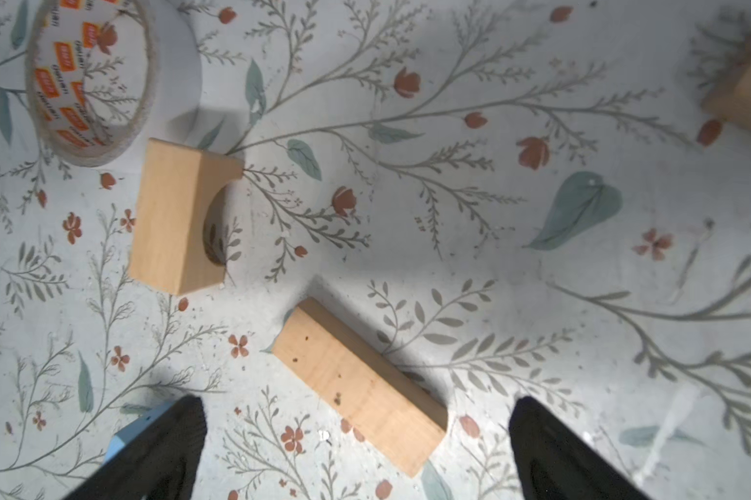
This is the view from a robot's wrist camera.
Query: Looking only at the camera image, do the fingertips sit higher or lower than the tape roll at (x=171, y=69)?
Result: Lower.
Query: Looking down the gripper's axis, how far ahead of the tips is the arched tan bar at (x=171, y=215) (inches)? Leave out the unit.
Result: 2.5
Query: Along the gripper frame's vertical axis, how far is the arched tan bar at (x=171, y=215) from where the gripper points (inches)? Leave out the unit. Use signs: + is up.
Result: 1.2
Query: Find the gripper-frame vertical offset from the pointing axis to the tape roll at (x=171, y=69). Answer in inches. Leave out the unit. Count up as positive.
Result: 3.2
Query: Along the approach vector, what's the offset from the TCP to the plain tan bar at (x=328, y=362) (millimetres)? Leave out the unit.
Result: 37
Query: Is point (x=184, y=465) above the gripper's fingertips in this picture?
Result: No.
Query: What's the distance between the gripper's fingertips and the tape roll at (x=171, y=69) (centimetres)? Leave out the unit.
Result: 15.4
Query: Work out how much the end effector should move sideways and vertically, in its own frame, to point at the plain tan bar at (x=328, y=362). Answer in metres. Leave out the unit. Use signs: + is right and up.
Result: [-0.011, -0.022]
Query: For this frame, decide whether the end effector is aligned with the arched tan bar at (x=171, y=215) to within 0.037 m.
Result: No.
